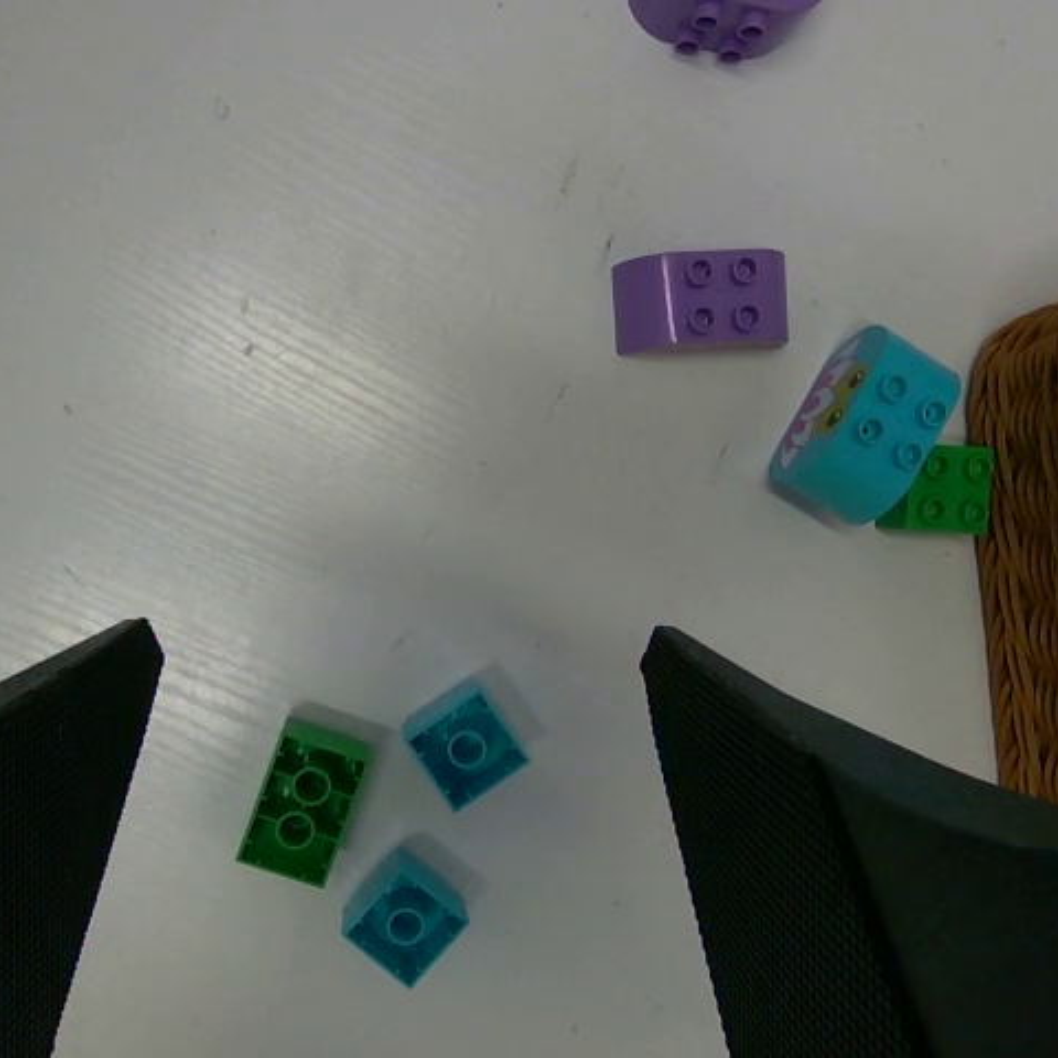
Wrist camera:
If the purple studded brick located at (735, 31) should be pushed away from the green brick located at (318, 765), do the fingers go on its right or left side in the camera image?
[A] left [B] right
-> A
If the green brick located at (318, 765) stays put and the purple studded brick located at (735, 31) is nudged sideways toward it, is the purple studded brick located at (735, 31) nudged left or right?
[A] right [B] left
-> B
